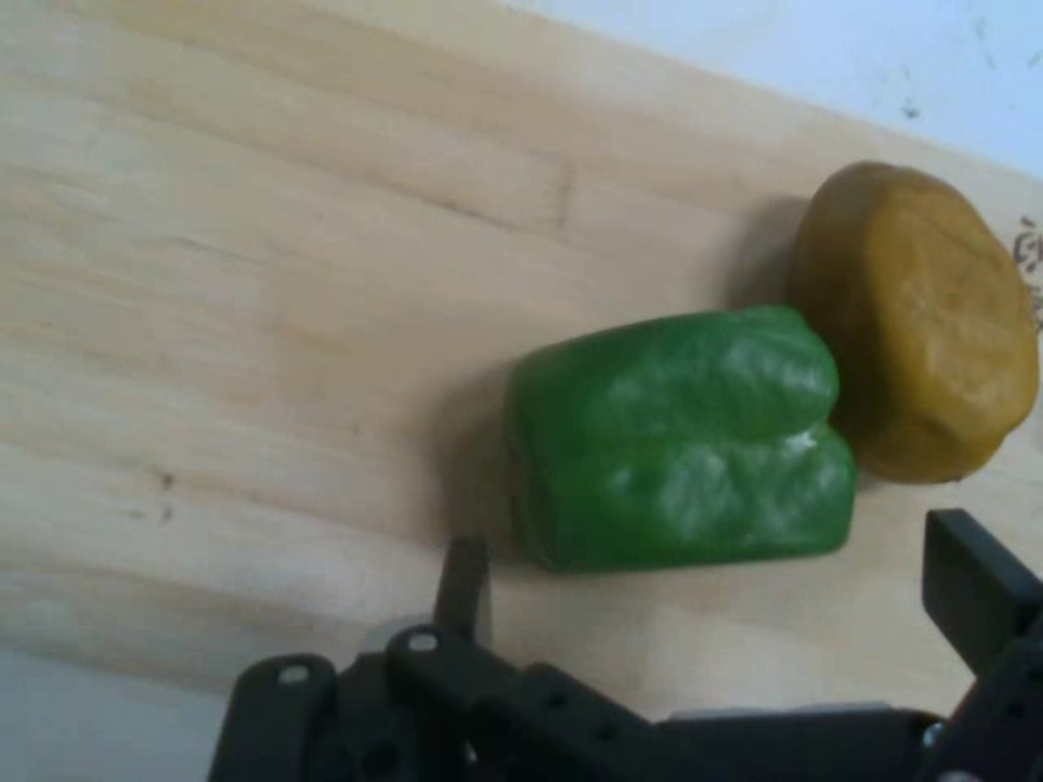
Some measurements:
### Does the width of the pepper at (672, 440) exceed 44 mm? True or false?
True

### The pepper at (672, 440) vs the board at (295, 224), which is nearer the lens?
The pepper

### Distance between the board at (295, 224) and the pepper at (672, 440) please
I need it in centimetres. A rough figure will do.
12 cm

